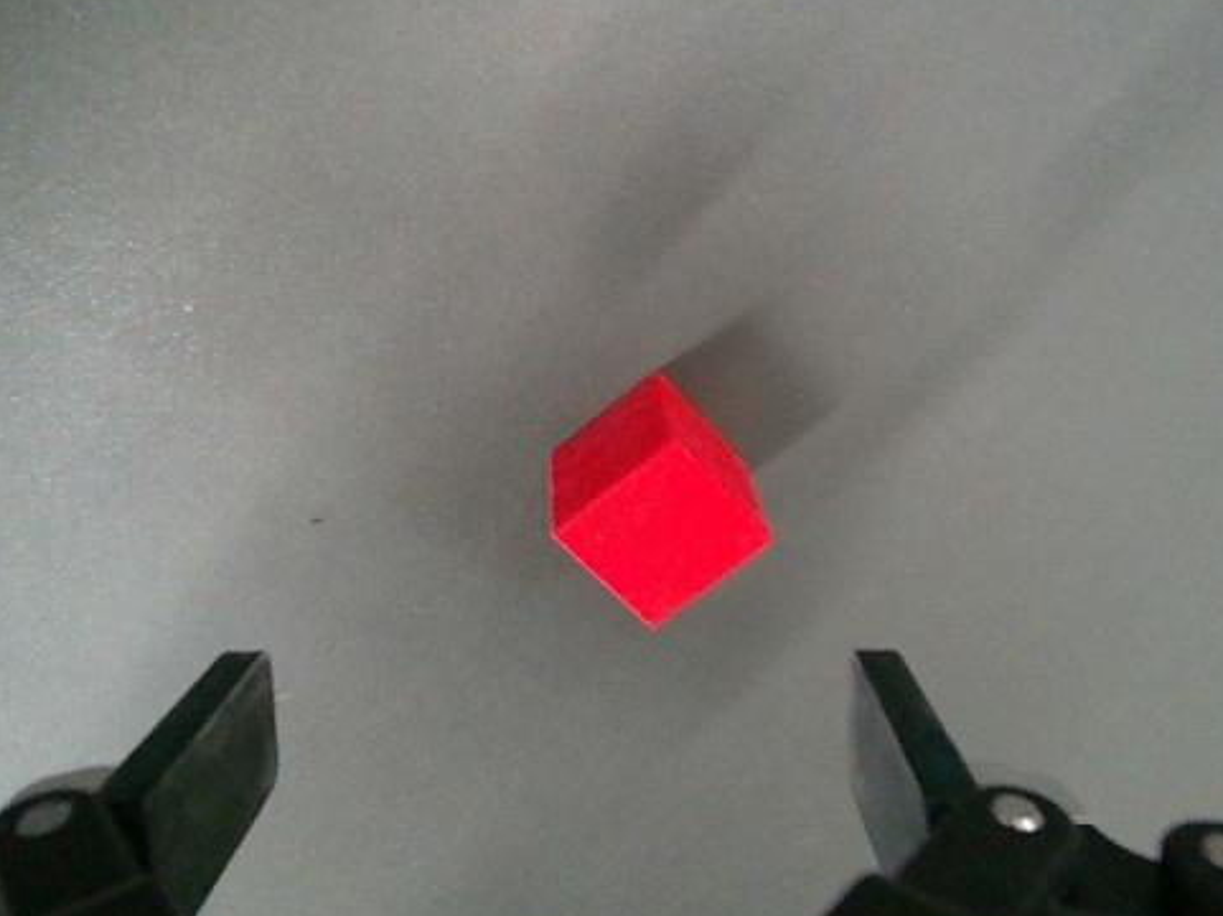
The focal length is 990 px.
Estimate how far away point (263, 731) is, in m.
0.149
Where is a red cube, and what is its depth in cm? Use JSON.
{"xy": [654, 499], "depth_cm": 21.0}
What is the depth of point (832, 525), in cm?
26.2
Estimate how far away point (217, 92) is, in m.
0.210
